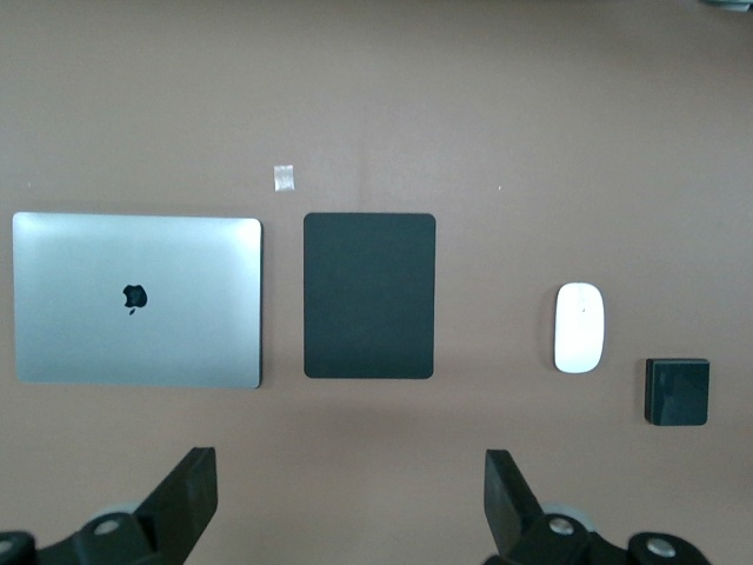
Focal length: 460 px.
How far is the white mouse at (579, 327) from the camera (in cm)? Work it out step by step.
Real span ≈ 11.2 cm
Endpoints: (578, 372), (581, 283)
Span in pixels = sqrt((581 - 578)^2 + (372 - 283)^2) = 89 px
Distance from the camera = focal length * real span / span in pixels = 460 * 11.2 / 89 = 57.9 cm
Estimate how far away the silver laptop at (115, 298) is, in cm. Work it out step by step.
Real span ≈ 30.5 cm
Endpoints: (14, 296), (260, 303)
Span in pixels = sqrt((260 - 14)^2 + (303 - 296)^2) = 246 px
Distance from the camera = focal length * real span / span in pixels = 460 * 30.5 / 246 = 57.0 cm
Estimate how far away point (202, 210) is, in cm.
56.0
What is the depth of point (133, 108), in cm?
55.0
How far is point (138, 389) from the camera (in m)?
0.574
